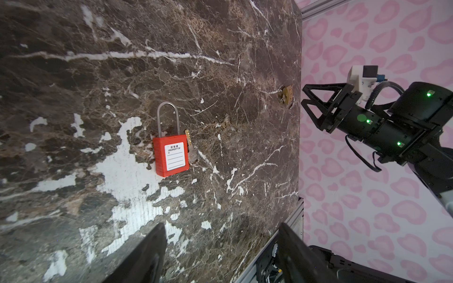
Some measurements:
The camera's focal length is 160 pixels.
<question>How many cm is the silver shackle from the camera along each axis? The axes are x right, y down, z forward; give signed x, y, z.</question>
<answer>(-6.7, -4.5, 19.7)</answer>
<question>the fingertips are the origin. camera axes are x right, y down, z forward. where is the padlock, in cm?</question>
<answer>(-6.1, -4.5, 10.2)</answer>
